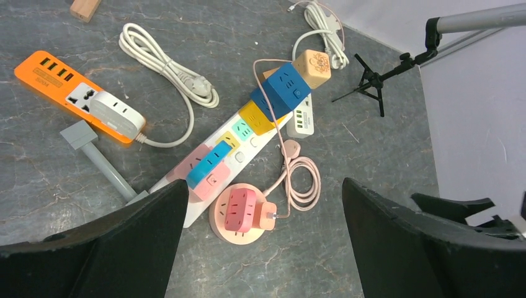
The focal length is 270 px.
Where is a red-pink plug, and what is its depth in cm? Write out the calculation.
Location: (242, 200)
Endpoints: (237, 231), (244, 188)
Size in the image = sqrt((244 - 237)**2 + (231 - 188)**2) = 44 px
Physical size ~ 6.3 cm
Distance from the camera = focal length * physical size / size in the image = 270 * 6.3 / 44 = 38.7 cm
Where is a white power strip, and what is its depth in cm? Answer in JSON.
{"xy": [250, 146], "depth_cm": 48.0}
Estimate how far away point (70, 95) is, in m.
0.355
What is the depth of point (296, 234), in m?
0.527
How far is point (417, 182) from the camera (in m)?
0.768
